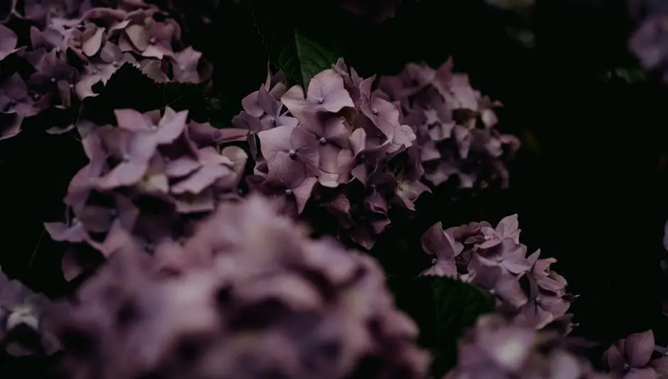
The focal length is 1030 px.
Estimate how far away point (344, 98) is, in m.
0.835
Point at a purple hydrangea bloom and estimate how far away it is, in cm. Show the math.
Position in the image: (148, 180)
Opposite edges: (50, 234), (243, 130)
Apparent size = √((243 − 50)² + (234 − 130)²) = 219 px
Physical size ≈ 15.3 cm
Distance from the camera = focal length × physical size / apparent size = 1030 × 15.3 / 219 = 72.0 cm
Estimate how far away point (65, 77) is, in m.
0.911
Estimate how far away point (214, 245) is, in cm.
63.7
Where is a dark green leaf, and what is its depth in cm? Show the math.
Position in the image: (440, 313)
Opposite edges: (418, 277), (456, 359)
Apparent size = √((456 − 418)² + (359 − 277)²) = 90 px
Physical size ≈ 6.5 cm
Distance from the camera = focal length × physical size / apparent size = 1030 × 6.5 / 90 = 74.4 cm
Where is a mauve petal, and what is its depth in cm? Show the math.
Position in the image: (200, 179)
Opposite edges: (172, 192), (227, 168)
Apparent size = √((227 − 172)² + (192 − 168)²) = 60 px
Physical size ≈ 4.2 cm
Distance from the camera = focal length × physical size / apparent size = 1030 × 4.2 / 60 = 72.1 cm
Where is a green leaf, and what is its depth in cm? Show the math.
Position in the image: (143, 96)
Opposite edges: (84, 99), (204, 96)
Apparent size = √((204 − 84)² + (99 − 96)²) = 120 px
Physical size ≈ 9.8 cm
Distance from the camera = focal length × physical size / apparent size = 1030 × 9.8 / 120 = 84.1 cm
